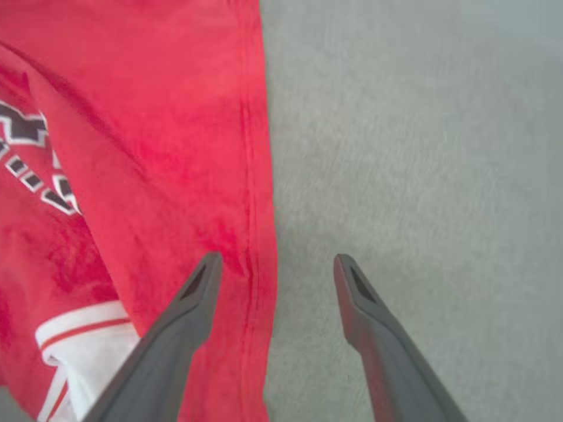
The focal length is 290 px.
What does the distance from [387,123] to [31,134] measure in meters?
0.238

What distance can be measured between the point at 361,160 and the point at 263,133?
0.073 metres

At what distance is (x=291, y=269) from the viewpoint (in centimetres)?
19.4

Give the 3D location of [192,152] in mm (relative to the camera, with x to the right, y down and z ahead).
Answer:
(-56, -37, 184)

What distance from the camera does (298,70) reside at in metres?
0.216

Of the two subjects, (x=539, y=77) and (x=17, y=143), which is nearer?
(x=17, y=143)

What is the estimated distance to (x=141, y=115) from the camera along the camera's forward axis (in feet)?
0.600

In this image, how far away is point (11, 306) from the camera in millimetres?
164

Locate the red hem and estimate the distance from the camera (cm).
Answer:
(253, 175), 18.8 cm

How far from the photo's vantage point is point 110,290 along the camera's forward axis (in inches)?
6.36

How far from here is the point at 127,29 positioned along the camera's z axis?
192 mm

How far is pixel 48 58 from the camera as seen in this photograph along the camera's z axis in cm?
17.8

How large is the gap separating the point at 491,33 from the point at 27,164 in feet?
1.256

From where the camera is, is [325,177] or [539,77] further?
[539,77]

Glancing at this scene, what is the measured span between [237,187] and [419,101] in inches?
6.25

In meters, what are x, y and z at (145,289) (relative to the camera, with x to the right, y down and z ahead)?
(-0.075, 0.044, 0.159)

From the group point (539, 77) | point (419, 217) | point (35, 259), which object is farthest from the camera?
point (539, 77)

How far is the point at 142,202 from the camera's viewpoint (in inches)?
6.88
